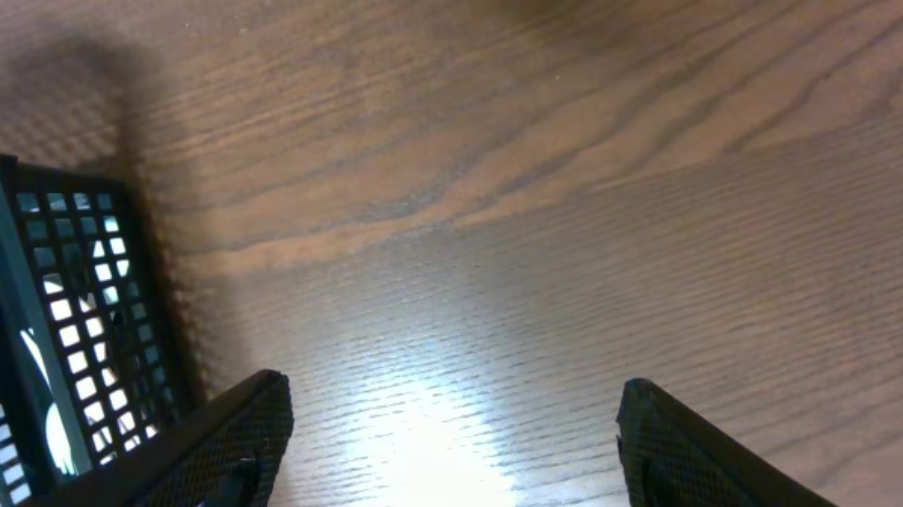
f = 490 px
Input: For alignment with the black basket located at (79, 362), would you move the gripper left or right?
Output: left
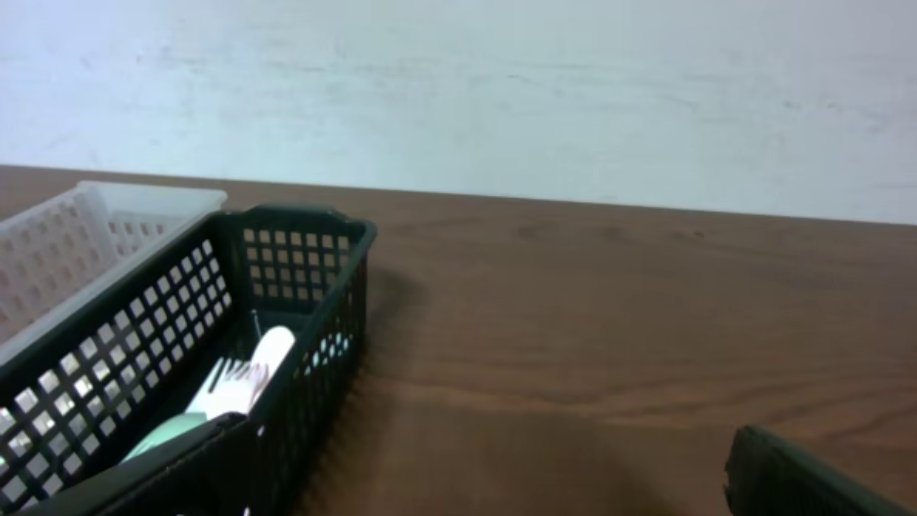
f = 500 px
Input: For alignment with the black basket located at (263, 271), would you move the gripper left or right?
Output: left
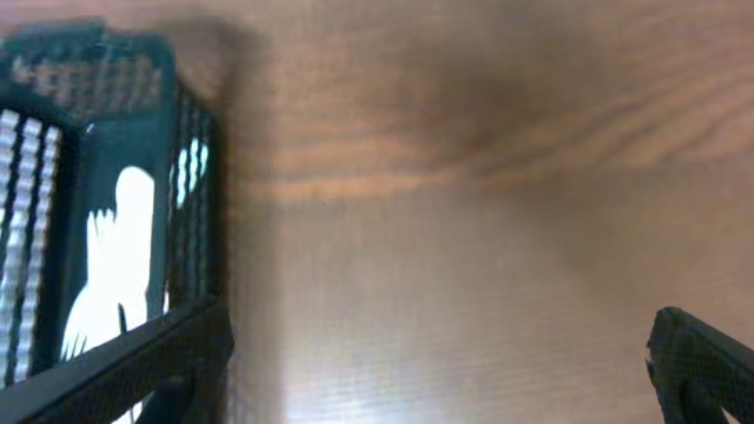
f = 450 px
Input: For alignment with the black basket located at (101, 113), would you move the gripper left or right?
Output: left
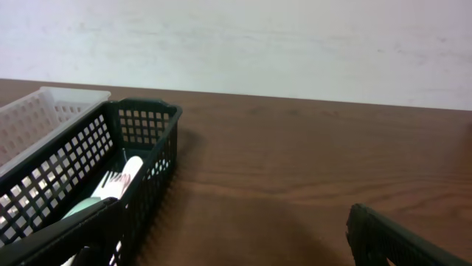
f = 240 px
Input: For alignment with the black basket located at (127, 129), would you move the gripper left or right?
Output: left
